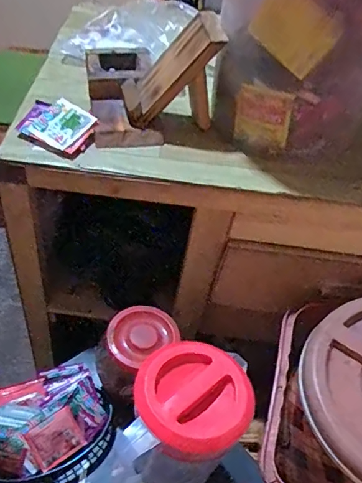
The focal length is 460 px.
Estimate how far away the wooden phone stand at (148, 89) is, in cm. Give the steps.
Opposite edges: (86, 53), (218, 52)
Physical span ≈ 18.6 cm
Span in pixels = sqrt((218 - 86)^2 + (53 - 52)^2) = 132 px
Distance = focal length * physical span / span in pixels = 460 * 18.6 / 132 = 64.8 cm
